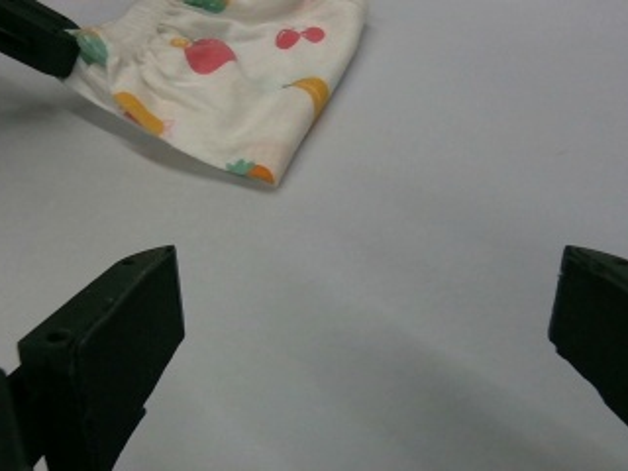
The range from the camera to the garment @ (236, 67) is 21.9 cm.
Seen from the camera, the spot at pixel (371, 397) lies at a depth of 12.8 cm.
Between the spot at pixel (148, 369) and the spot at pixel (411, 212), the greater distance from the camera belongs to the spot at pixel (411, 212).
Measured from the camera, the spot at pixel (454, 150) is 19.0 cm away.
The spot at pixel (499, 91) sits 21.3 cm from the camera.
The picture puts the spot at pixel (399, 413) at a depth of 12.5 cm.
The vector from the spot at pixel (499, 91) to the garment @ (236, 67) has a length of 13.4 cm.
